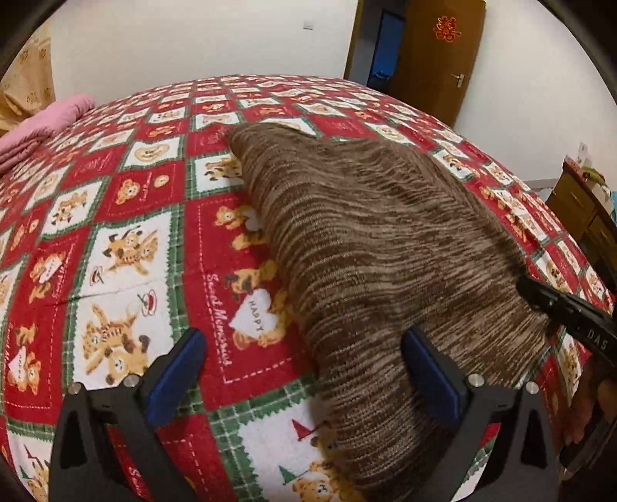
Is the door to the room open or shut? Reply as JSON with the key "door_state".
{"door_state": "open"}
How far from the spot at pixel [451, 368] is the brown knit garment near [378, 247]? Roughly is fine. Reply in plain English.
The straight-line distance between the brown knit garment near [378, 247] and the spot at pixel [451, 368] is 3 in.
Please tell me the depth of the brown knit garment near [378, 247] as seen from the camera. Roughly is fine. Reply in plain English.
The distance between the lens and the brown knit garment near [378, 247] is 5 in.
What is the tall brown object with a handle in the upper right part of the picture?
It is a door with a red decoration on it.
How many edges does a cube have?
Twelve edges
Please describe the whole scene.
A bedroom is seen from just above a bed, whose red, white and green cover is printed with cartoon animals. A piece of brown streaked fabric lies on the bed, with dark gripper fingers in front of it. White walls, a doorway and a wooden piece of furniture are in the background.
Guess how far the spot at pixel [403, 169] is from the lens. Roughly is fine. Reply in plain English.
The spot at pixel [403, 169] appears at a camera distance of 7 in.
